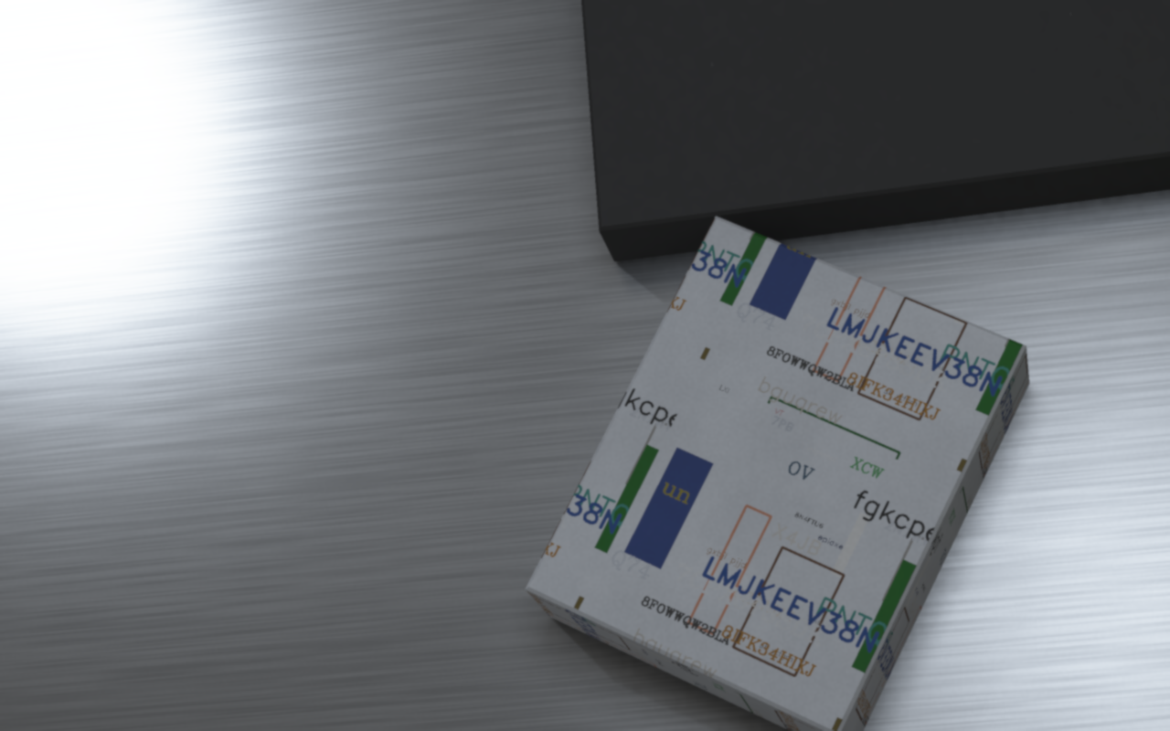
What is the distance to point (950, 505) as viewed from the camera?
1.930 ft

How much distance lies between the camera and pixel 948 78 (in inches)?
24.58

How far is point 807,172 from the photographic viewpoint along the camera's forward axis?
624 mm

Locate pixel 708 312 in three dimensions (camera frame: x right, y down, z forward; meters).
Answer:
(0.028, -0.012, 0.610)

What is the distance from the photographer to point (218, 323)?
2.178 feet

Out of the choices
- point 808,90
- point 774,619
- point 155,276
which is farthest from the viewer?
point 155,276

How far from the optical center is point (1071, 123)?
0.62 metres

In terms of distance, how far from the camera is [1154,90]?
614 millimetres

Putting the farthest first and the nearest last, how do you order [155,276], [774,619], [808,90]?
[155,276] > [808,90] > [774,619]

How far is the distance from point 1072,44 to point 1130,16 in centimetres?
1.5

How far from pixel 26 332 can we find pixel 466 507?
0.12 metres

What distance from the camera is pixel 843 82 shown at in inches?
24.75

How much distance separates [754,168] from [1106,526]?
11.4 cm

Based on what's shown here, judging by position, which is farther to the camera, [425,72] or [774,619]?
[425,72]

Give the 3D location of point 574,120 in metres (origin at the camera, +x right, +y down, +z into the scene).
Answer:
(-0.003, -0.060, 0.663)

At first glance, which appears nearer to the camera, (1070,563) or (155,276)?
(1070,563)

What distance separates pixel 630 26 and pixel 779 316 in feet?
0.28

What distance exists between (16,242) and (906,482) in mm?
238

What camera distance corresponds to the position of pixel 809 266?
609 millimetres

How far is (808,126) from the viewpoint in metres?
0.63

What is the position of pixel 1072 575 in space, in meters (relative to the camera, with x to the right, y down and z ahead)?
(0.109, 0.047, 0.608)
